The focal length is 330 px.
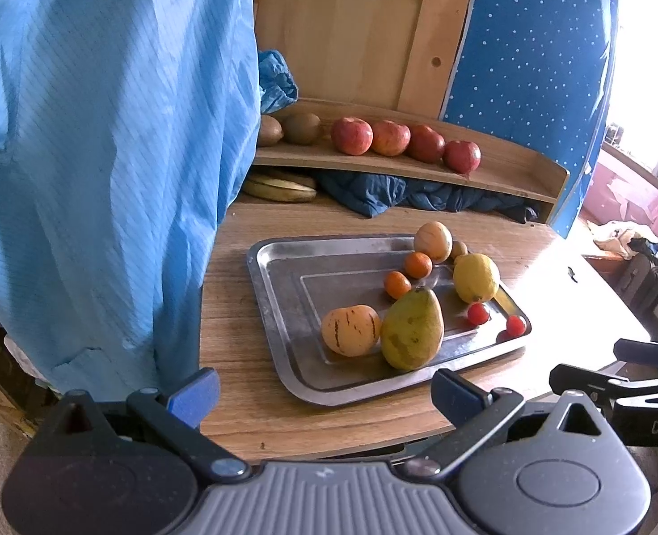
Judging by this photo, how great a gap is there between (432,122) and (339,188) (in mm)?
245

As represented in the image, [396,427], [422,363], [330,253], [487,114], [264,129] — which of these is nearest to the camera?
[396,427]

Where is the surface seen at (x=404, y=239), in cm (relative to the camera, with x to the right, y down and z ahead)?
(9.8, -3.7, 42.4)

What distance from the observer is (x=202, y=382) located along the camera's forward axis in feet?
0.367

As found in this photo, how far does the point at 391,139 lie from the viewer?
491 mm

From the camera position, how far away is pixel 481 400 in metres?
0.093

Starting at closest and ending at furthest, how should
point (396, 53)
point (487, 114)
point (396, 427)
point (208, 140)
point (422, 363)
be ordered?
point (396, 427) → point (422, 363) → point (208, 140) → point (396, 53) → point (487, 114)

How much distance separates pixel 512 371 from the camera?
11.83 inches

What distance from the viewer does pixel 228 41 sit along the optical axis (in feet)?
0.829

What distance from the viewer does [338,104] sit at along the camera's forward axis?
0.494 meters

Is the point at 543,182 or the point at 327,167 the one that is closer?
the point at 327,167

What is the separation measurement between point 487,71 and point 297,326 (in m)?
0.594

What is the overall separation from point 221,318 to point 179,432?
0.221 meters

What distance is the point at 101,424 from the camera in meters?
0.060

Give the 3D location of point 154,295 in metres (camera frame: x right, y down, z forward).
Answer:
(-0.162, 0.024, 0.278)

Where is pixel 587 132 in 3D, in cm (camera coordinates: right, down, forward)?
(68.2, -37.2, 62.3)

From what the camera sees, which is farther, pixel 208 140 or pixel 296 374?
pixel 208 140

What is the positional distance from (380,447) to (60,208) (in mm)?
292

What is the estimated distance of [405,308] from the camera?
0.839ft

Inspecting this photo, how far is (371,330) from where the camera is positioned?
0.845ft

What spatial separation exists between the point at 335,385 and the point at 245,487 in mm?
209

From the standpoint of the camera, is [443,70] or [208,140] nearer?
[208,140]

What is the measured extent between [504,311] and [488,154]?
414 millimetres
